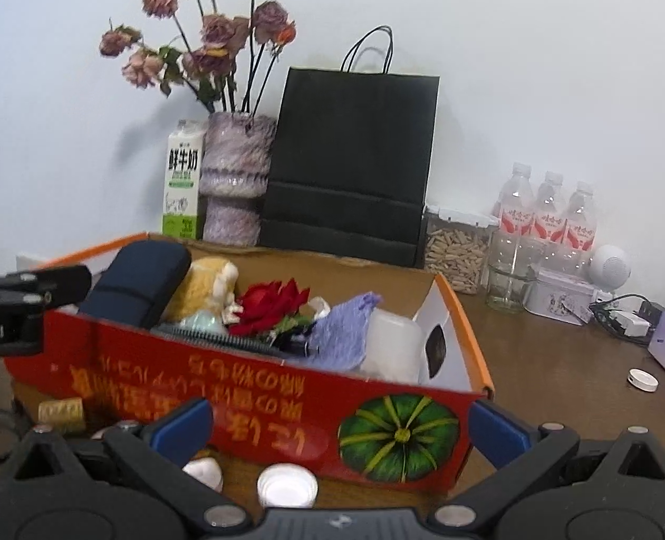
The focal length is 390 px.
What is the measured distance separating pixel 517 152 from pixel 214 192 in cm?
53.1

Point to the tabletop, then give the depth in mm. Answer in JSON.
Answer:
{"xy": [579, 376], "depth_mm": 347}

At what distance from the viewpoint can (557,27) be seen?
536mm

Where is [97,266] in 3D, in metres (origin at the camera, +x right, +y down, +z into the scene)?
(-0.223, -0.008, 0.327)

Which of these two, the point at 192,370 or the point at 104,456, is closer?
the point at 104,456

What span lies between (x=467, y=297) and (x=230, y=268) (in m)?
0.37

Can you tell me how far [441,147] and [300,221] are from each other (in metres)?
0.28

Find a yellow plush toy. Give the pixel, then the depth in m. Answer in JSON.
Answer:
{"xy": [207, 286], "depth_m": 0.326}

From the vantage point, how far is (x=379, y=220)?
596mm

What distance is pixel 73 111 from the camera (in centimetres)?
84.8

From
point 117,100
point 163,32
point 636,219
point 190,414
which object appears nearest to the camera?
point 190,414

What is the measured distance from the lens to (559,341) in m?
0.44

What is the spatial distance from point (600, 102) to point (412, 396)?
70.0cm

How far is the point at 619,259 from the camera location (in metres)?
0.55

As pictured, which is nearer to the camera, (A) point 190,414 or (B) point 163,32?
(A) point 190,414

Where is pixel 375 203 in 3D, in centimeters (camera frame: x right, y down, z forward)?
(6.5, -10.2, 59.3)

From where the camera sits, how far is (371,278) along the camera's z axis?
1.287 ft

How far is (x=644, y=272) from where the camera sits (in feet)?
1.93

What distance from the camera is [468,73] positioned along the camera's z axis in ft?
2.00
